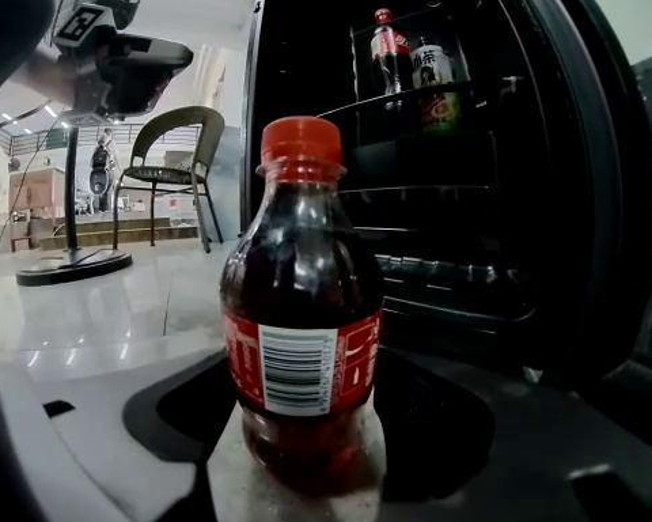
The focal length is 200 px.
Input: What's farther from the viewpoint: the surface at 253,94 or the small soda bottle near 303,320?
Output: the surface at 253,94
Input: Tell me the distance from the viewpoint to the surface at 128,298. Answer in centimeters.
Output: About 27.4 cm from the camera.
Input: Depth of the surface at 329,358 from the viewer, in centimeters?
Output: I'd say 6.1 cm.
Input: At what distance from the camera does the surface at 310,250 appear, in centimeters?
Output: The depth is 6.3 cm.
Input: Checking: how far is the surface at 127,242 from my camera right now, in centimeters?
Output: 127.2 cm from the camera.
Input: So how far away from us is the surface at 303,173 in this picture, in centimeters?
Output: I'd say 6.7 cm.
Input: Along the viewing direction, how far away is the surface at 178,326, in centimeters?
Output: Around 21.6 cm.
